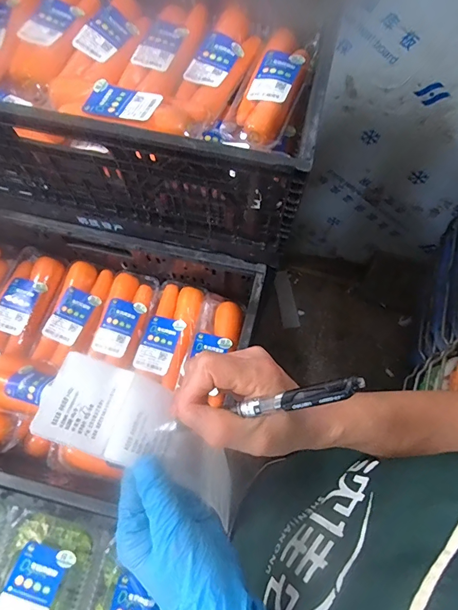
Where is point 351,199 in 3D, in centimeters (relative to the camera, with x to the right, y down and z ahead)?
(38.0, -32.6, 117.3)

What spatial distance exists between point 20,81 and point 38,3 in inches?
6.19

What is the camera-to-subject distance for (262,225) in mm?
530

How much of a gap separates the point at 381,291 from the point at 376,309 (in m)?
0.073

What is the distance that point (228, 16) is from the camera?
0.637m

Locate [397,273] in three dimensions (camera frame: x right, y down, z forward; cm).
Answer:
(62.5, -11.5, 140.5)

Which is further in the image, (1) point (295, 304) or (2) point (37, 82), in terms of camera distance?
(1) point (295, 304)

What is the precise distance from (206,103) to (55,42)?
26.7 cm

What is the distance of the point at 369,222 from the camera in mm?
1246

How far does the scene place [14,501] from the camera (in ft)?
1.580

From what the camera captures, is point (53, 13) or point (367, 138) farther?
point (367, 138)

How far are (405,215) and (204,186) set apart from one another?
0.888 m

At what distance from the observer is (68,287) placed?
69.2 cm

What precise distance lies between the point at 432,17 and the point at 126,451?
2.966ft

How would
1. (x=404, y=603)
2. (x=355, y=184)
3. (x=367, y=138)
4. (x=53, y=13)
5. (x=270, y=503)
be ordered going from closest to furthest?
1. (x=404, y=603)
2. (x=270, y=503)
3. (x=53, y=13)
4. (x=367, y=138)
5. (x=355, y=184)

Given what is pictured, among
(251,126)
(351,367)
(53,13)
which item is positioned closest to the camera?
(251,126)

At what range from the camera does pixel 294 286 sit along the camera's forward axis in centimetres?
149.5

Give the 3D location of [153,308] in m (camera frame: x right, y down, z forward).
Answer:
(-0.137, 0.006, 0.685)

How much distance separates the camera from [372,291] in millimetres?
1461

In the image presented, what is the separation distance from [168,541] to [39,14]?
767 millimetres

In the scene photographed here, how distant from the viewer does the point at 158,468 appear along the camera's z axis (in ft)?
0.880

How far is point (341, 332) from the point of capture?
1.449 metres

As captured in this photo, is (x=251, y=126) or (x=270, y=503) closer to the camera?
(x=270, y=503)
